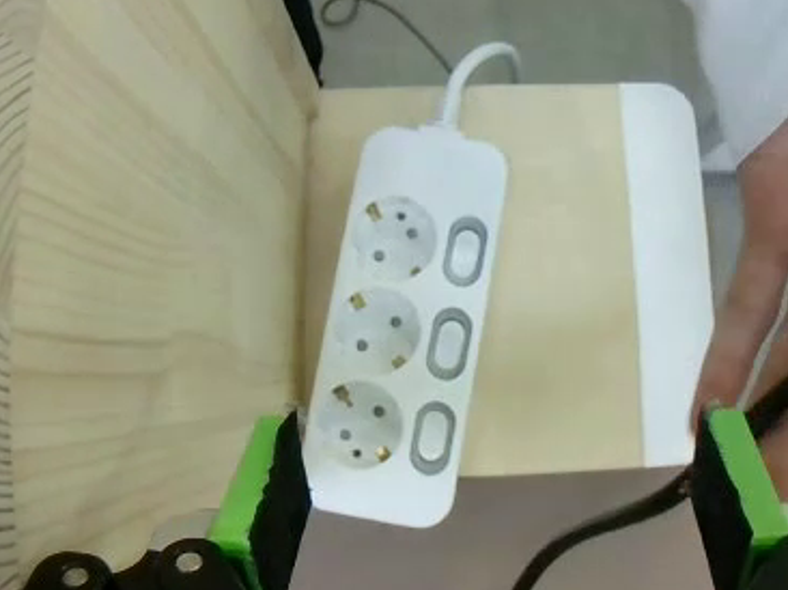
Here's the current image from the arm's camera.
Prompt: Work out how far the white three-socket power strip is from the camera's viewpoint.
Response: 336 mm

Prompt: Width of the white three-socket power strip please.
Response: 69 mm

Prompt: Give the 3D distance separating the white three-socket power strip at x=403, y=328 and the white riser board at x=662, y=270.
Response: 134 mm

